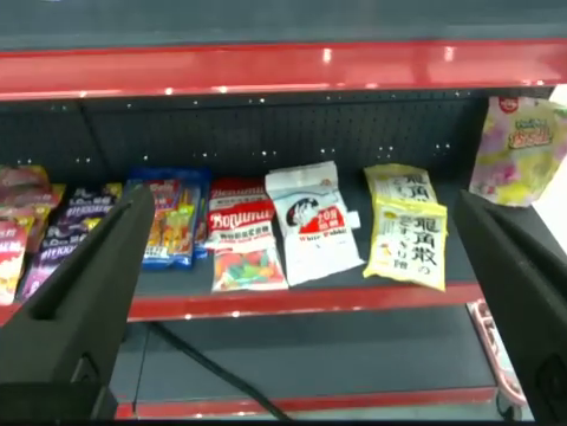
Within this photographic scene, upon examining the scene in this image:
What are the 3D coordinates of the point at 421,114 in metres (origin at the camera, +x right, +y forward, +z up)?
(0.263, 0.748, 0.188)

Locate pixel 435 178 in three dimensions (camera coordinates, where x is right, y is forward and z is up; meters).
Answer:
(0.319, 0.822, 0.073)

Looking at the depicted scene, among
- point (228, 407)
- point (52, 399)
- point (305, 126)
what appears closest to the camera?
point (52, 399)

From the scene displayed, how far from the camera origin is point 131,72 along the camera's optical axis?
13.38 inches

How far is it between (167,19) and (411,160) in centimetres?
59.9

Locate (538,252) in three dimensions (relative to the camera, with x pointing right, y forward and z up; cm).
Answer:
(6.4, 9.8, -1.0)

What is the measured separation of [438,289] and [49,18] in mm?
626

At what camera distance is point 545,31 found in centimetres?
35.3

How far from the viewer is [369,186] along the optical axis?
2.588ft

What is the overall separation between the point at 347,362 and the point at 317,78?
2.574ft

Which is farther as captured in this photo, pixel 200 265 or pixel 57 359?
pixel 200 265

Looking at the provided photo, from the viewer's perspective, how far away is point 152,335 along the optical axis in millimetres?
970

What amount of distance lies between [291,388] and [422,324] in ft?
1.259

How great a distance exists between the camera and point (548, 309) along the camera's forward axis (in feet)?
0.274

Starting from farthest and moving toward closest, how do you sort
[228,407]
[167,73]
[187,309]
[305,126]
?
1. [228,407]
2. [305,126]
3. [187,309]
4. [167,73]

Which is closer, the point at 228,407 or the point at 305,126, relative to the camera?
the point at 305,126

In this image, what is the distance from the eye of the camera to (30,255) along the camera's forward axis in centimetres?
67.2

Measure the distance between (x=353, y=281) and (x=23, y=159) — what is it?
677 mm

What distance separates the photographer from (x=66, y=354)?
2.74 inches

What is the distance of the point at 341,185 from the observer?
0.800 m

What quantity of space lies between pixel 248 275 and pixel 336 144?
325 millimetres

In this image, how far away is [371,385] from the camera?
91.8cm

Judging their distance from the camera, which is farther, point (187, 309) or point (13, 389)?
point (187, 309)
